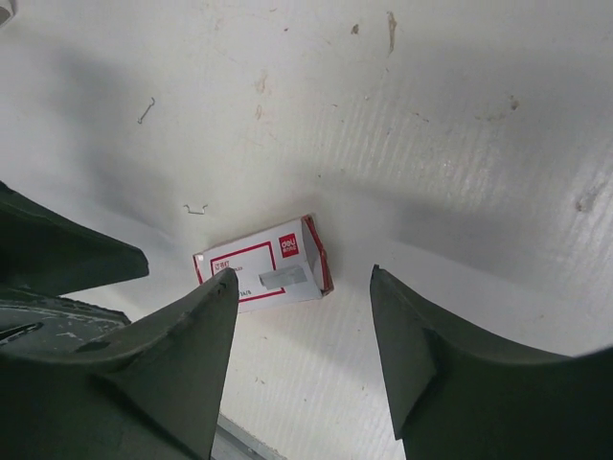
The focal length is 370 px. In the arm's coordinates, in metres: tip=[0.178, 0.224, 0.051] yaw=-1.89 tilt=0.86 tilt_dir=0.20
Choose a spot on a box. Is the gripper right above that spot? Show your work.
Box: at (280, 263)
Spot straight below the gripper: (341, 258)
Offset right in the image ≈ -0.025 m
Offset up in the image ≈ -0.002 m
Image right, in the arm's axes = (cos(yaw), sin(yaw)) = (cos(-1.89), sin(-1.89)) = (-0.314, -0.949)
Image up, in the arm's axes = (-sin(yaw), cos(yaw)) = (0.949, -0.314)
Move = offset right × image right + offset up × image up = -0.025 × (-0.314, -0.949) + (-0.002) × (0.949, -0.314) = (0.006, 0.024) m
Target = tip + move = (0.178, 0.224) + (0.006, 0.024) = (0.184, 0.248) m
Length of the move = √(0.006² + 0.024²) = 0.025 m
Lined up (within 0.02 m)? 0.025 ≥ 0.02, so no
